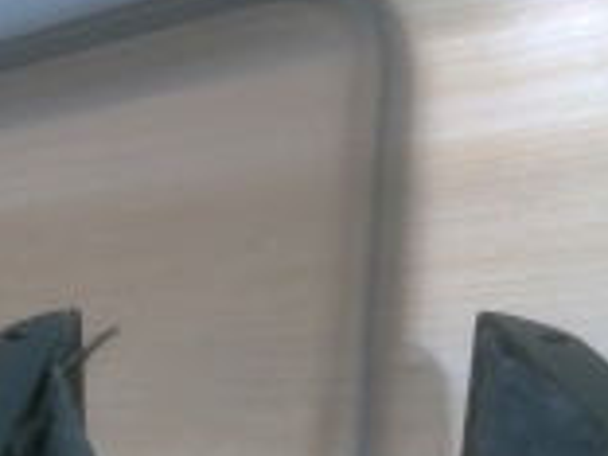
what depth is the point at (x=539, y=122) at
Give it in inches. A rough figure will do. Reply in plain English.
About 6 in from the camera.
The point at (x=559, y=415) is it farther from camera than the point at (x=83, y=196)? Return a boolean.
false
Find the depth of the point at (x=103, y=118). Give it in inches. A rough figure will do. Reply in plain English.
Roughly 8 in from the viewpoint.
Depth estimate for the point at (x=278, y=21), please. Give it in inches. A rough figure will do. Reply in plain English.
Around 8 in.
In this image, is the point at (x=348, y=196) over 3 in away from the camera? Return a boolean.
true
